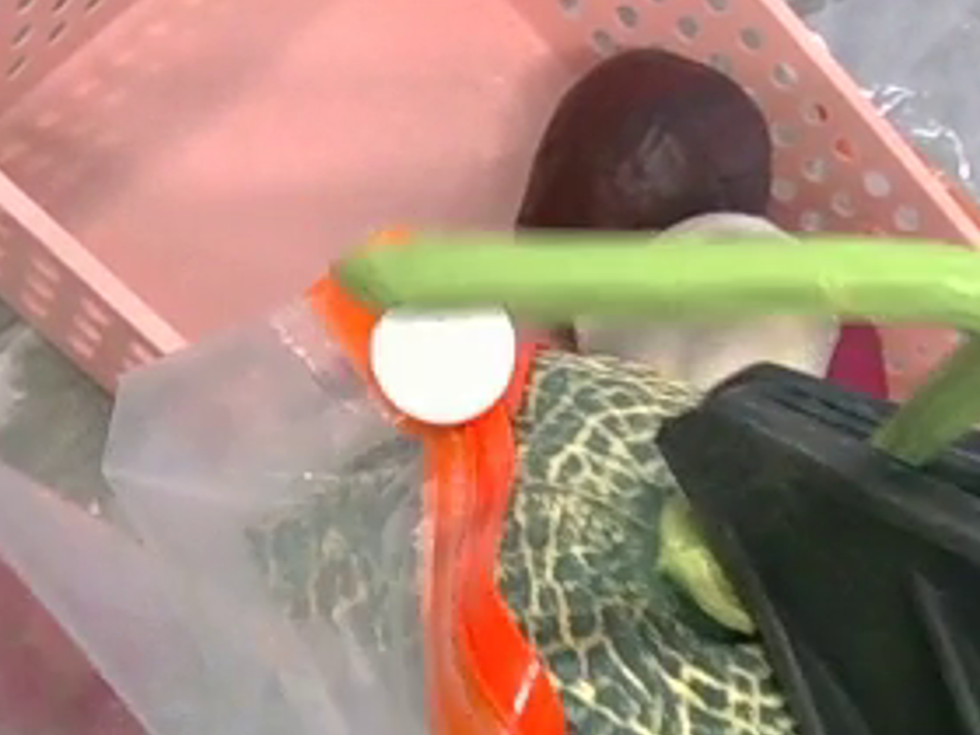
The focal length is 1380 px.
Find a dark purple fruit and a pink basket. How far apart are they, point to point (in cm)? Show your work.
Dark purple fruit: pixel (656, 145), depth ~ 39.5 cm
Pink basket: pixel (278, 22), depth ~ 41.4 cm
Difference across the image ~ 12.2 cm
Depth difference = 41.4 - 39.5 = 1.9 cm
Total distance = sqrt(difference across the image**2 + depth difference**2) = sqrt(12.2**2 + 1.9**2) = 12.3 cm
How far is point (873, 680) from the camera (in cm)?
17.7
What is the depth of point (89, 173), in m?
0.38
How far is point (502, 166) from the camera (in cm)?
44.3
